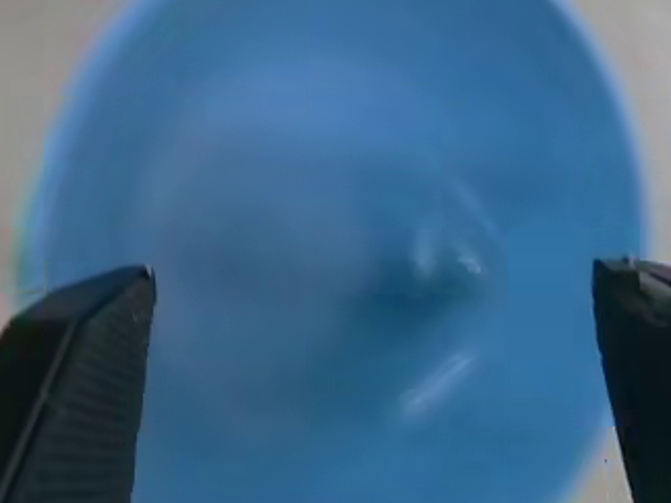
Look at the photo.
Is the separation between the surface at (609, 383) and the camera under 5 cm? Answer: No
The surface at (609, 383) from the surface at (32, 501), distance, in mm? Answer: 69
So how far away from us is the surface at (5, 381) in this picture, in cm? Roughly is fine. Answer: 7
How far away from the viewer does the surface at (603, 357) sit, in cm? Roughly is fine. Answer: 10
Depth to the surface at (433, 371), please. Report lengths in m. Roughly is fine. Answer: 0.20
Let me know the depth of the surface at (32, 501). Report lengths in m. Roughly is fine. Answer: 0.06
